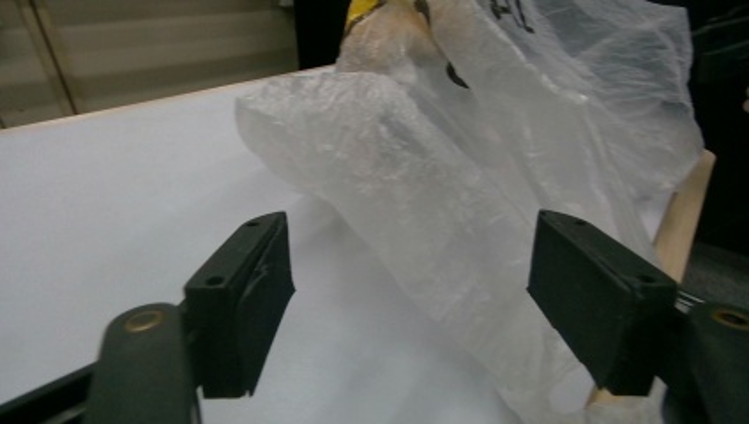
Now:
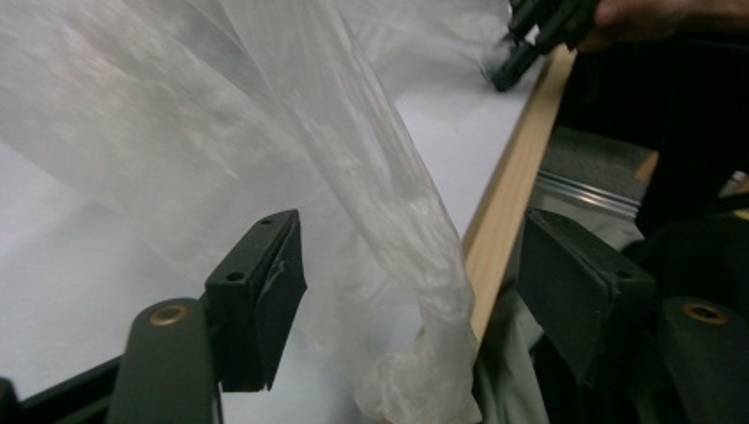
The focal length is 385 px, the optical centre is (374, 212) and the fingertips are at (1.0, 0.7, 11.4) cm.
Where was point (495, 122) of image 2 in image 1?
[645, 208]
